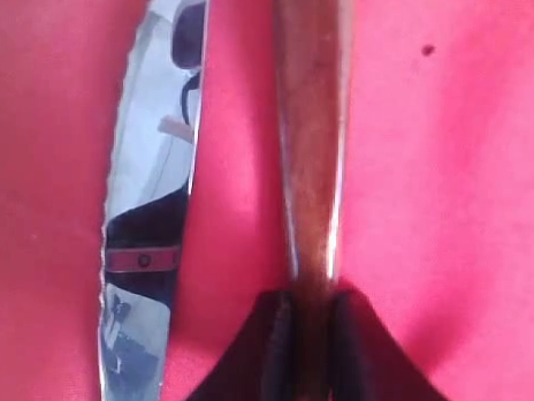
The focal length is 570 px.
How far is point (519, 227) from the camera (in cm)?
11.2
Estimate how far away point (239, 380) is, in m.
0.082
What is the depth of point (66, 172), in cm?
11.0
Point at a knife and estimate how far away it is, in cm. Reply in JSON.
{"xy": [150, 222], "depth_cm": 11.2}
